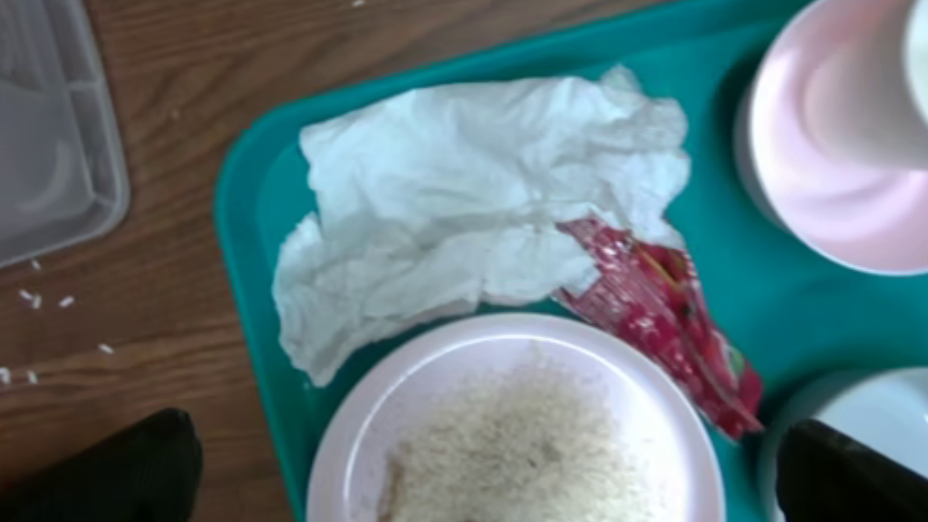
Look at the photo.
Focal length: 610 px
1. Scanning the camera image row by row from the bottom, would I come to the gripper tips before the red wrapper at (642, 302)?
yes
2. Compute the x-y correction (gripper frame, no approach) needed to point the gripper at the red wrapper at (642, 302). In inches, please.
2.6 in to the right, 3.0 in down
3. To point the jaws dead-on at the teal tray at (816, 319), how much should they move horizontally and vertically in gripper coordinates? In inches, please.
6.1 in to the right, 3.7 in down
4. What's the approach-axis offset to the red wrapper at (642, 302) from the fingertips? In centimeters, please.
approx. 15.8 cm
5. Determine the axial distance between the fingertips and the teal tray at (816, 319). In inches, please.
approx. 6.7 in
